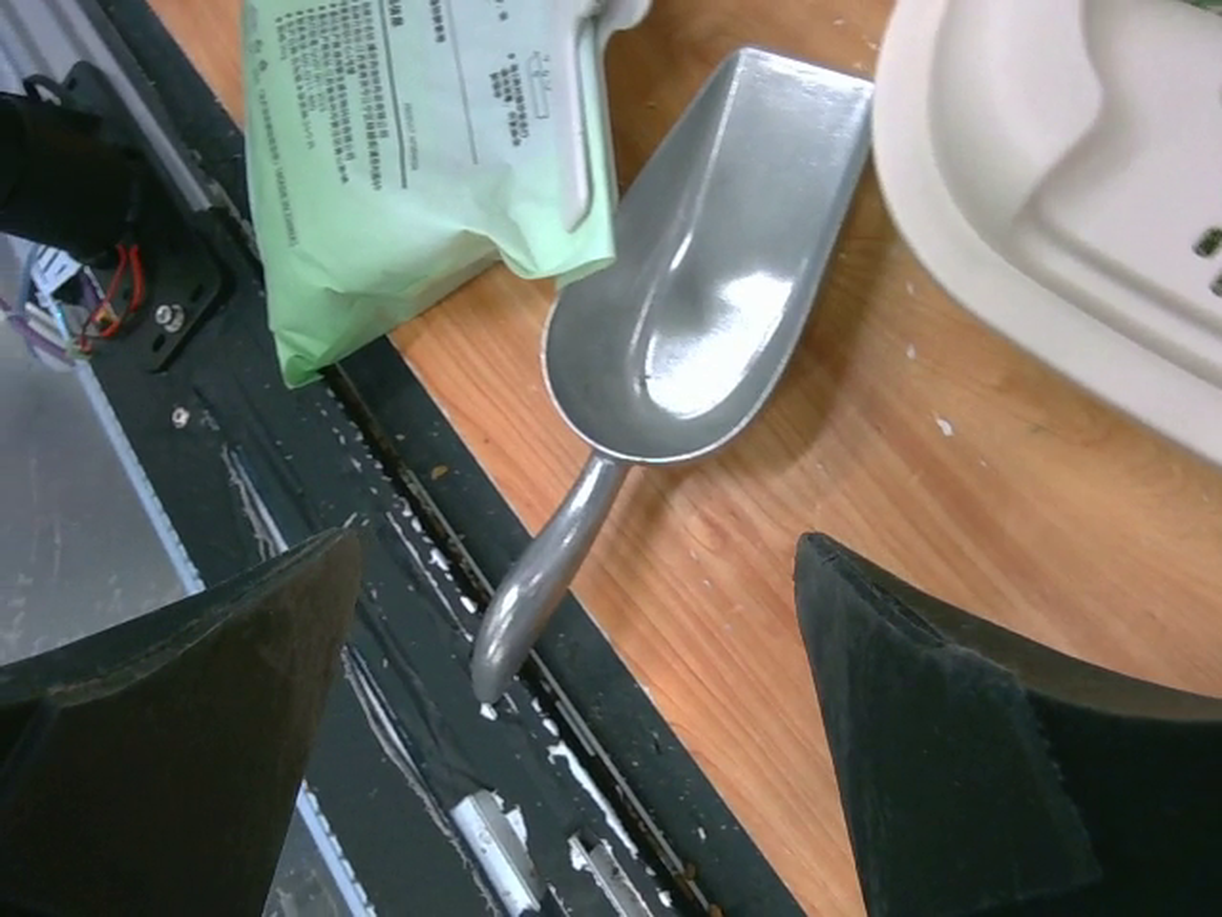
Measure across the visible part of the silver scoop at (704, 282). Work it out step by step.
Actual span ≈ 20.8 cm
Endpoints: (479, 629), (840, 75)
Span in the image = sqrt((840 - 479)^2 + (629 - 75)^2) = 661 px
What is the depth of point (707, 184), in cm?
25.7
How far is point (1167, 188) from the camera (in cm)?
13.8
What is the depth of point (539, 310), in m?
0.299
